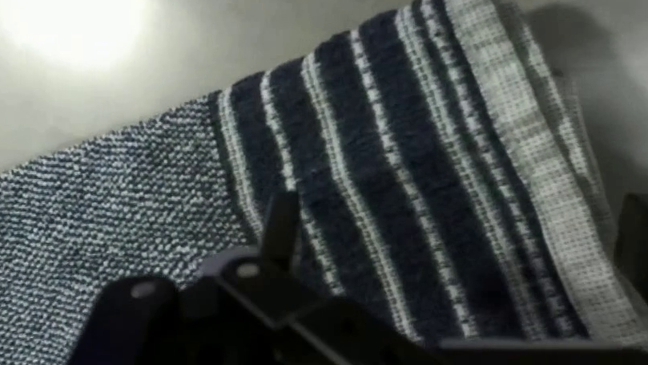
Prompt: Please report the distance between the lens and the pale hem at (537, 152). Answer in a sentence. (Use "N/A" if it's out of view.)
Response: I'd say 174mm.

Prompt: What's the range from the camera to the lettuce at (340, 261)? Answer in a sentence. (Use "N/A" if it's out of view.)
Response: N/A

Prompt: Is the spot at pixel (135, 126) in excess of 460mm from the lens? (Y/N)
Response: N

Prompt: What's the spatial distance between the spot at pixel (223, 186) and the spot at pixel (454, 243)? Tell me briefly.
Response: Looks like 88mm.

